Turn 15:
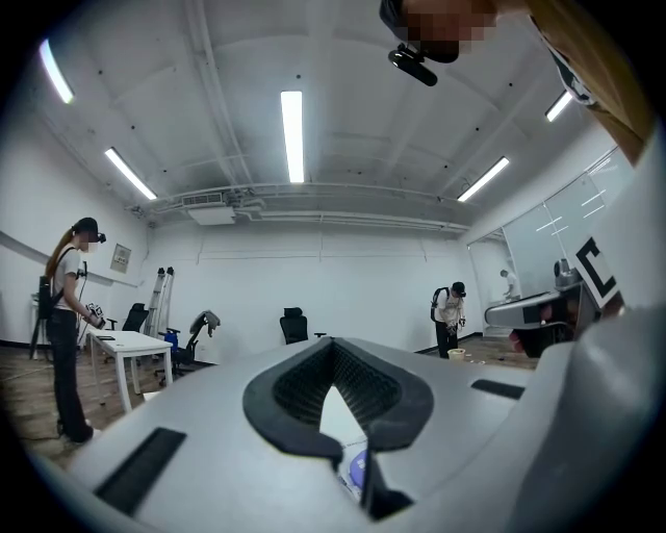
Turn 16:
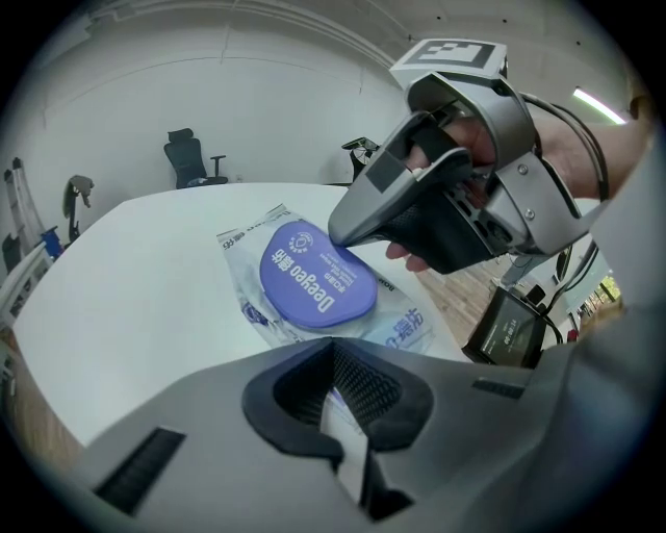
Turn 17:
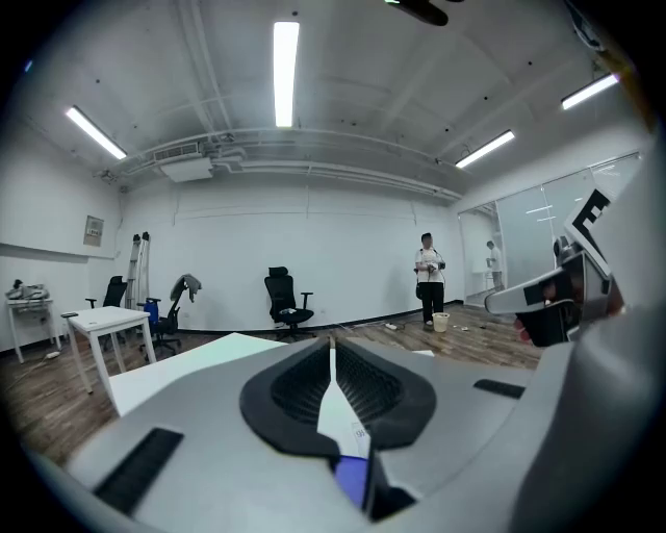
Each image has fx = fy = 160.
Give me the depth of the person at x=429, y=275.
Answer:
7.9 ft
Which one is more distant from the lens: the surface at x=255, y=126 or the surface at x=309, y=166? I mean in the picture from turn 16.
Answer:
The surface at x=309, y=166
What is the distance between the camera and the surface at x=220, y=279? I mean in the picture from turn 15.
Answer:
8.7 ft
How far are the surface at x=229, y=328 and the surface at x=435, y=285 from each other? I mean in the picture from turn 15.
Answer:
14.4 ft
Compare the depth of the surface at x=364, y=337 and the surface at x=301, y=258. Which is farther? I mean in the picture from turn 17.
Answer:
The surface at x=301, y=258
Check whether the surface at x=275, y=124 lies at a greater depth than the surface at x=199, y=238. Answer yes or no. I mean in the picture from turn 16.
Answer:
Yes
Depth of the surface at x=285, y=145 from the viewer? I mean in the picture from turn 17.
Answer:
7.9 ft
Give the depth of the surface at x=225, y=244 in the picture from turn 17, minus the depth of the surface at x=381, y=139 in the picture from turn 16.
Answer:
-2.6 ft
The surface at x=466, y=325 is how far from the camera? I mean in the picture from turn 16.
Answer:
3.9 ft
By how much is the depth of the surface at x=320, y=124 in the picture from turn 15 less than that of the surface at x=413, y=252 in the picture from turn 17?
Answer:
4.4 ft
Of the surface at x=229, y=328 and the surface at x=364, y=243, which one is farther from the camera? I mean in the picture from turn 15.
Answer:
The surface at x=364, y=243
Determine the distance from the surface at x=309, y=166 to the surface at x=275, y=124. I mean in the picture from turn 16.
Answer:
3.2 ft
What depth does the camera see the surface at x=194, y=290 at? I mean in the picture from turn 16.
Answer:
0.5 ft
